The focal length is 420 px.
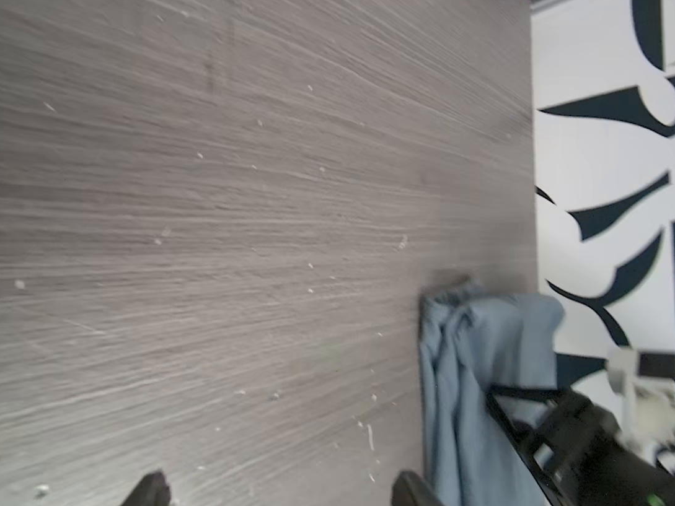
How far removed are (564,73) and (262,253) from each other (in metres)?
0.583

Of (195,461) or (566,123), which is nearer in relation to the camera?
(195,461)

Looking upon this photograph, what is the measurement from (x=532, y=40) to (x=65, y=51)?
0.668 m

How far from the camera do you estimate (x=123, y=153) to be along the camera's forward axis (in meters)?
0.164

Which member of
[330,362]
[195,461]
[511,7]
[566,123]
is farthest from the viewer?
[566,123]

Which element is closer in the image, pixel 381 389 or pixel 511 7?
pixel 381 389

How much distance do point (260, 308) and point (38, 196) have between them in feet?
0.379

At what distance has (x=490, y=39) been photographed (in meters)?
0.495

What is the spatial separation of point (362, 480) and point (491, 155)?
344 mm

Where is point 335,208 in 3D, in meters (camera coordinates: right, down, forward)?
(-0.003, -0.027, 0.273)

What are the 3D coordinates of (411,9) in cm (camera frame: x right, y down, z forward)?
(5.8, -18.8, 36.4)

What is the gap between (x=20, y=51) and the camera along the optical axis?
136 millimetres

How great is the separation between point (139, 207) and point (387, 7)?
25.9cm

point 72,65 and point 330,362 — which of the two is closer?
point 72,65

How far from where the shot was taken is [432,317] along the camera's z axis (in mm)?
354

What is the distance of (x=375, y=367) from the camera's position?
301 mm

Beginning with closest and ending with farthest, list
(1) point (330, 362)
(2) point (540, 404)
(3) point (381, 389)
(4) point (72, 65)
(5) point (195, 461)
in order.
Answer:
(4) point (72, 65), (5) point (195, 461), (1) point (330, 362), (3) point (381, 389), (2) point (540, 404)

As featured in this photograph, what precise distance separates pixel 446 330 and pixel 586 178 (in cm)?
37.9

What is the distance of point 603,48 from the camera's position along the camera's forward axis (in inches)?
23.94

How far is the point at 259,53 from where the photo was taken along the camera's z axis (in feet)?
0.748

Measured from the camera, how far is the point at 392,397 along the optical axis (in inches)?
12.42

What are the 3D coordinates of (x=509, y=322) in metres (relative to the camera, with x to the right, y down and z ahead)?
(0.146, 0.058, 0.392)

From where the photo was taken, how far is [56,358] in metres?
0.140
